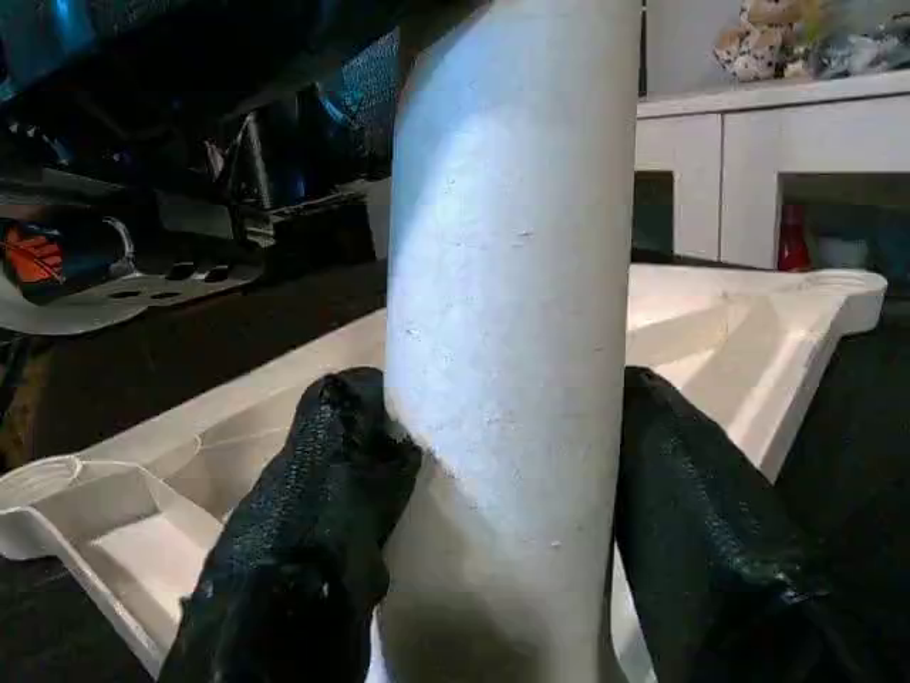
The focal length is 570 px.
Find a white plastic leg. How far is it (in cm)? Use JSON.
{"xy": [512, 326], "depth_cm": 8.5}
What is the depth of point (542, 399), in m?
0.09
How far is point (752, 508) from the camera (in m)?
0.07
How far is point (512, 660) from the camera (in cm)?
8.5
